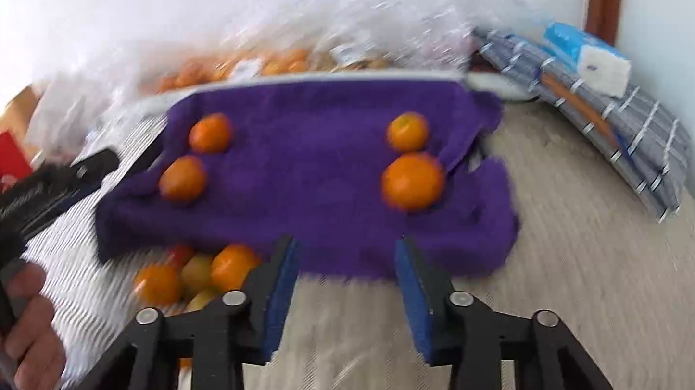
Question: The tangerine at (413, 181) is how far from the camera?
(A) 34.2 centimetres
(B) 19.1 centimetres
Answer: B

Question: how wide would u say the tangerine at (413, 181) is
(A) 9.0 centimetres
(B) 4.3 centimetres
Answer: B

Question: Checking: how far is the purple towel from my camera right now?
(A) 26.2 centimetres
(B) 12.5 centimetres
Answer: A

